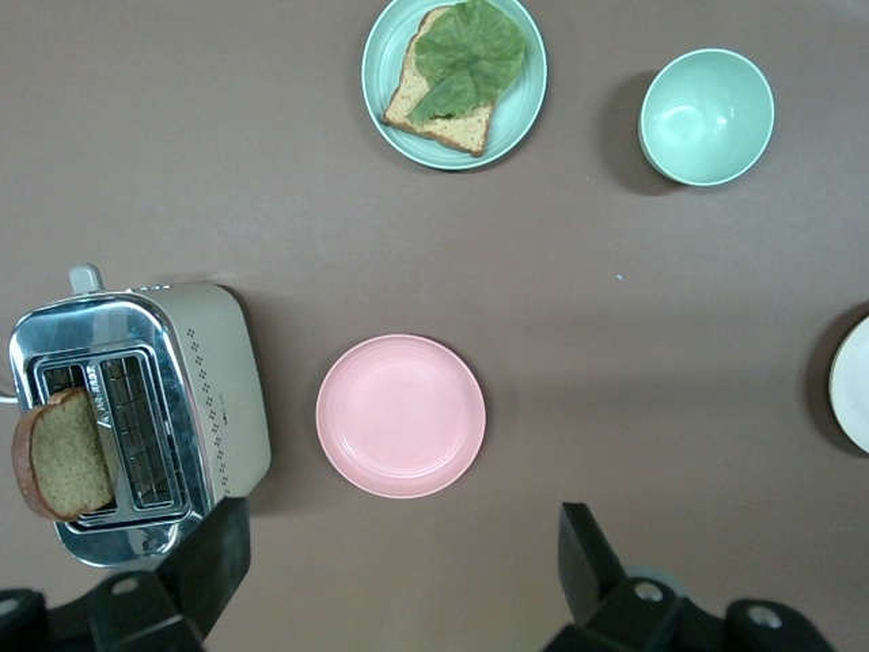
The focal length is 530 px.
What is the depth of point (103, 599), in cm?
10.0
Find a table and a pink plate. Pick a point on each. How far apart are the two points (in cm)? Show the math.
Table: at (611, 340), depth ≈ 62.2 cm
Pink plate: at (401, 416), depth ≈ 63.7 cm
Difference in the image plane ≈ 26.6 cm
Depth difference = 63.7 - 62.2 = 1.5 cm
Straight-line distance = √(difference in the image plane² + depth difference²) = √(26.6² + 1.5²) = 26.6 cm
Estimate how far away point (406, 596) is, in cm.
67.1
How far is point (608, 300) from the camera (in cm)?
61.6
